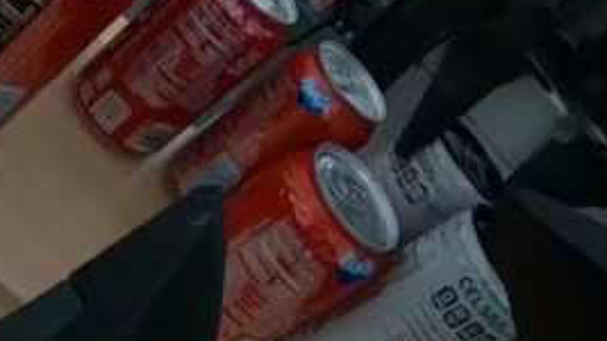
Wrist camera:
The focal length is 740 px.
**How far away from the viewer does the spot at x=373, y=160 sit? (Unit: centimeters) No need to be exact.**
Approx. 37 centimeters

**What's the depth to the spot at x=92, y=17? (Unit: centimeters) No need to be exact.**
Approx. 29 centimeters

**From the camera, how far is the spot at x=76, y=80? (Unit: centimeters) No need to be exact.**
Approx. 41 centimeters

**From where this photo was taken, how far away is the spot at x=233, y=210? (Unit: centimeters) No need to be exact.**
Approx. 33 centimeters

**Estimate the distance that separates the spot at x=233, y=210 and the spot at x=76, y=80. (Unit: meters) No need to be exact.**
Approx. 0.14 meters

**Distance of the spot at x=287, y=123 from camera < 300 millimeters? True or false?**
False

